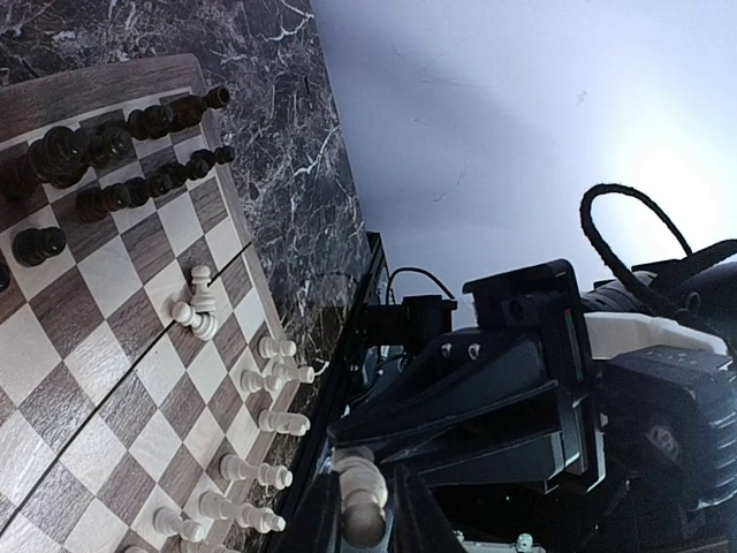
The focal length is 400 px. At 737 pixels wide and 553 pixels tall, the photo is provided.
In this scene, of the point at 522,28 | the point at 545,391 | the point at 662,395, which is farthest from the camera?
the point at 522,28

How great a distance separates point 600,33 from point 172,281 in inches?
26.36

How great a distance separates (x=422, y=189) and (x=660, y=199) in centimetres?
46.0

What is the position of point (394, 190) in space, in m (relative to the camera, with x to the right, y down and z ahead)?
(0.065, -0.157, 0.698)

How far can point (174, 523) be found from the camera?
6.57 inches

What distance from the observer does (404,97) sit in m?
0.60

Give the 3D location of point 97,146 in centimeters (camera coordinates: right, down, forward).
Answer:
(-9.7, -4.9, 11.9)

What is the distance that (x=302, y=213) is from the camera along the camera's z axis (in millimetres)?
437

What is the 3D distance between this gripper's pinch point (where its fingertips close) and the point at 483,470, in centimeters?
5.5

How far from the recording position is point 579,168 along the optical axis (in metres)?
0.59

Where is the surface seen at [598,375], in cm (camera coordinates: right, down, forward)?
(9.7, 3.9, 13.7)

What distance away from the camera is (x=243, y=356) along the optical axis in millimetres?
269

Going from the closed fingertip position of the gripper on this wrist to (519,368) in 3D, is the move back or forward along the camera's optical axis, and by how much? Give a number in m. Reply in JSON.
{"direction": "forward", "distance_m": 0.035}

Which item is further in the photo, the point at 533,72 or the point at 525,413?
the point at 533,72

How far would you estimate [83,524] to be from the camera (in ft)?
0.41

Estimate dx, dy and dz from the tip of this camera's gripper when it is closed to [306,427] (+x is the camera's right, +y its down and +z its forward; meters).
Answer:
(-0.040, 0.056, 0.184)

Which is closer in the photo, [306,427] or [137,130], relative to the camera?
[137,130]

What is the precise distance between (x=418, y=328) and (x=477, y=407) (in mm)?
409

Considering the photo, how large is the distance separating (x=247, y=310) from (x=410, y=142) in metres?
0.47

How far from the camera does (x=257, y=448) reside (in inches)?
10.81

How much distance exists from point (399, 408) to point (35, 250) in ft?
0.48

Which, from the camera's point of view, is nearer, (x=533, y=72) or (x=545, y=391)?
(x=545, y=391)

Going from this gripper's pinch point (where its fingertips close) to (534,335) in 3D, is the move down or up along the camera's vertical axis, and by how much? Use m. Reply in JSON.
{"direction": "up", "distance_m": 0.033}

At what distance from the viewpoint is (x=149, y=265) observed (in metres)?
0.19

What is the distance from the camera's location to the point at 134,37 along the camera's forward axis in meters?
0.19

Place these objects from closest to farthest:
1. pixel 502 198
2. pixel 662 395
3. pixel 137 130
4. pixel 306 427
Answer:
1. pixel 662 395
2. pixel 137 130
3. pixel 306 427
4. pixel 502 198

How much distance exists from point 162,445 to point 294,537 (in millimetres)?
160
